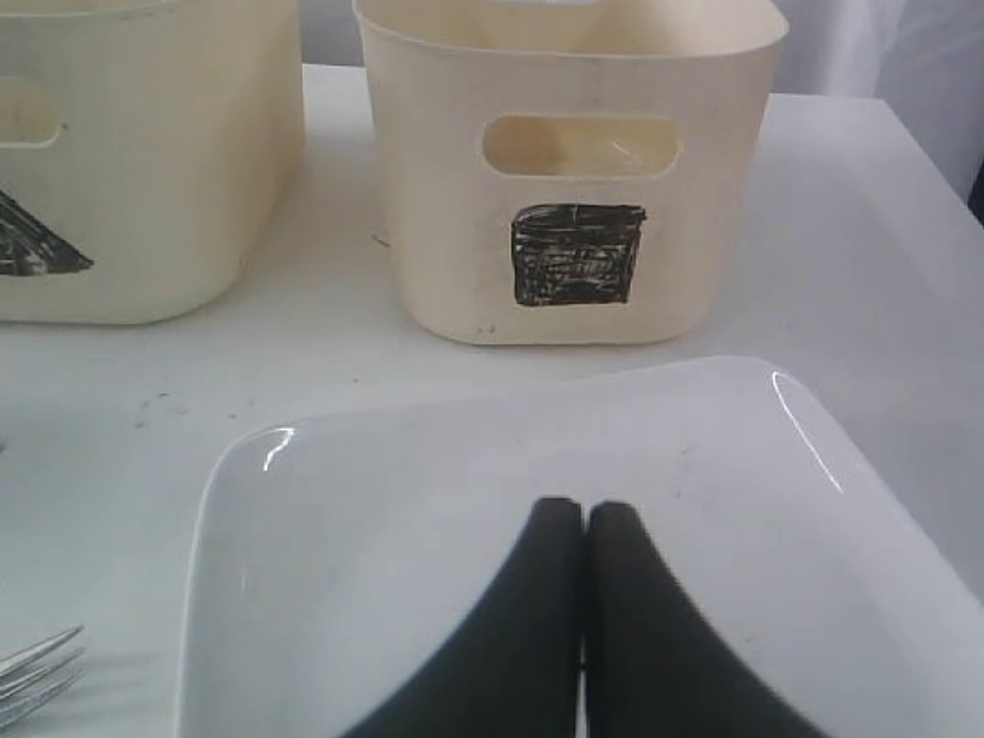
Based on the wrist camera, what up or down move of the end effector aligns it with the triangle bin at (129, 121)?
I'd say 0.020 meters up.
Left of the end effector or right of it, where's the white plate at (460, 542)?
Easy: left.
Question for the scene: gripper goes 0.1 meters ahead in its facing direction — is the triangle bin at (129, 121) still beyond it? (Y/N)
Y.
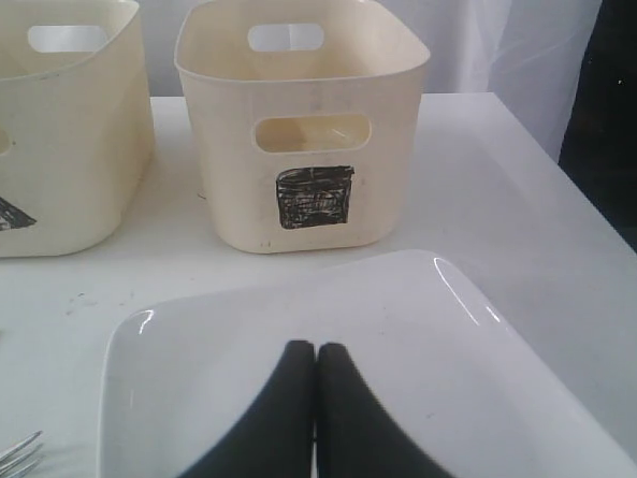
Left of the end effector or right of it, where's the white plate at (403, 312)?
Easy: right.
Question for the scene: gripper goes 0.095 meters ahead in its facing direction — is the white plate at (403, 312) still beyond it? (Y/N)
Y.
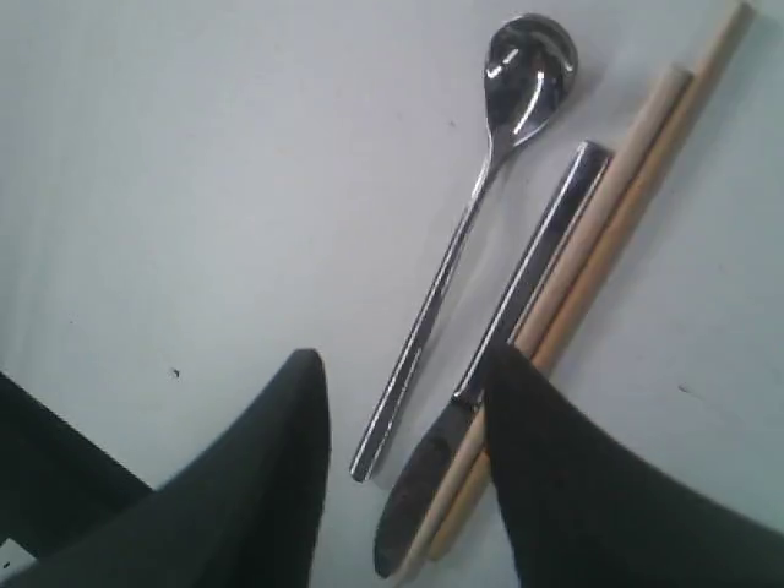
Left of the end effector or right of it, where's the knife at (527, 282)?
Easy: right.
Question for the scene: gripper goes 0.07 meters ahead in its facing direction — is the chopsticks at (622, 210) still beyond it? (Y/N)
Y.
